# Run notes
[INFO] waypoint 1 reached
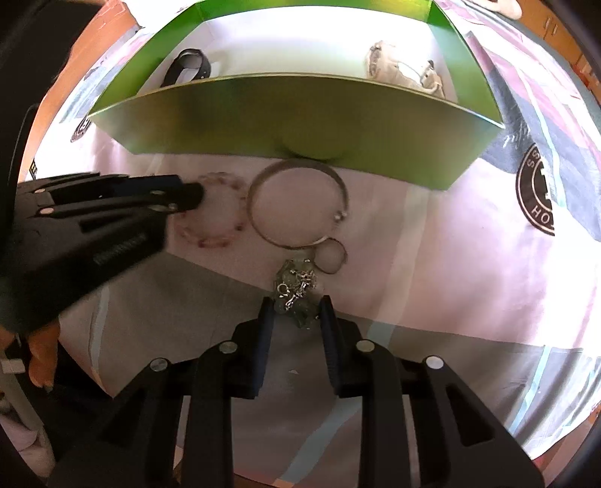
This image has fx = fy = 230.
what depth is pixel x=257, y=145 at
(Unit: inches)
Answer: Around 5.4 in.
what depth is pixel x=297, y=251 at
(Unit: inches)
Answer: Close to 5.3 in.
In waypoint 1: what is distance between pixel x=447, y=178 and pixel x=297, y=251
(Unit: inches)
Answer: 4.1 in or so.
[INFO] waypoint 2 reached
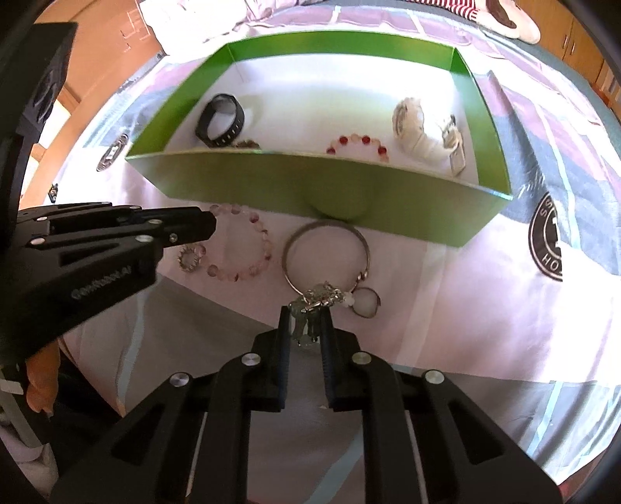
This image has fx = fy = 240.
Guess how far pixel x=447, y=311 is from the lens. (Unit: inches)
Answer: The depth is 5.5 in.
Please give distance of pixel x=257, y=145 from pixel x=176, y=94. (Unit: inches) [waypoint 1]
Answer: I get 2.4 in.
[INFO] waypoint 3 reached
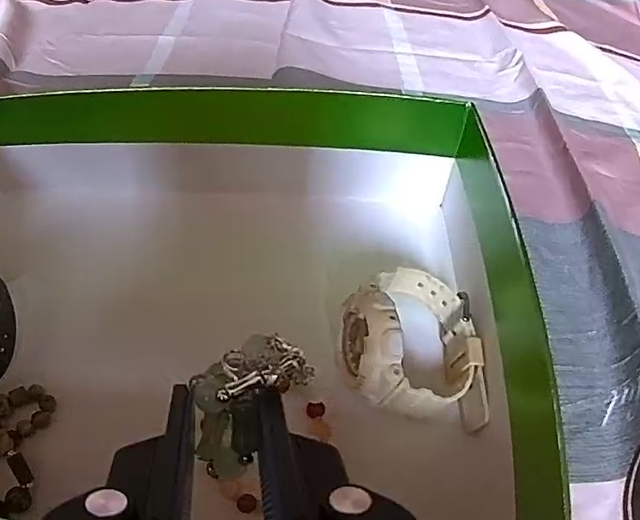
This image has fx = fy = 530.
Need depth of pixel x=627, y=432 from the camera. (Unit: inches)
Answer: Its depth is about 8.5 in.
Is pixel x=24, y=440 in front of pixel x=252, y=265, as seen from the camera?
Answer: Yep.
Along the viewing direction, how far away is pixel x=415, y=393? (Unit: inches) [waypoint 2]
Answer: Roughly 2.5 in from the viewpoint.
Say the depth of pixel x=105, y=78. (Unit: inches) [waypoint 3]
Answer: About 14.6 in from the camera.
